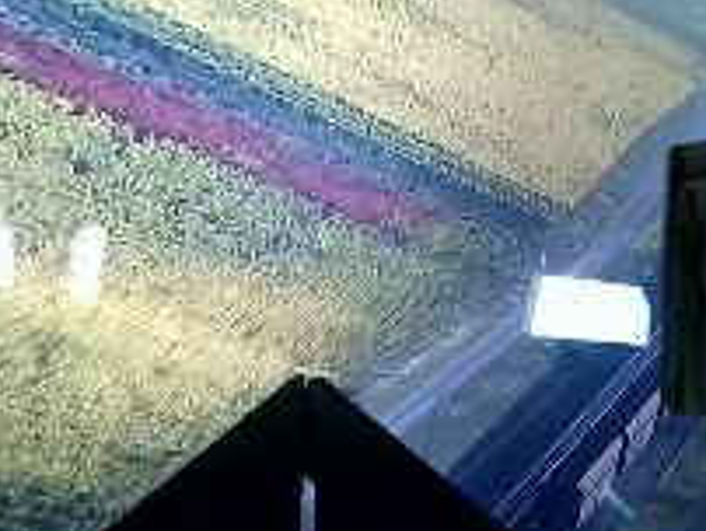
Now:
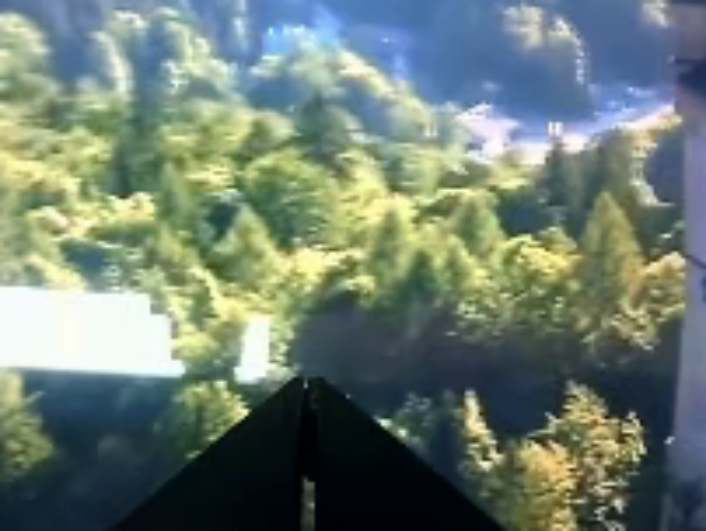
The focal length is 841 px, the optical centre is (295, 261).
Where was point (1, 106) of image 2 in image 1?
out of view
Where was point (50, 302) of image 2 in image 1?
out of view
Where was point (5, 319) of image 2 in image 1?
out of view
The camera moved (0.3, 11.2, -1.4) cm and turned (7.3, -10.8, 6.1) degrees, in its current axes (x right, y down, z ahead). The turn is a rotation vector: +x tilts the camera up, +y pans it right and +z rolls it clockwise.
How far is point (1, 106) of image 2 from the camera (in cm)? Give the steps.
Match in image 1: out of view, so can't triangulate
Depth ≈ 37.3 cm
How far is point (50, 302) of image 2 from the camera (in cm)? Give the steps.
Match in image 1: out of view, so can't triangulate
Depth ≈ 38.2 cm
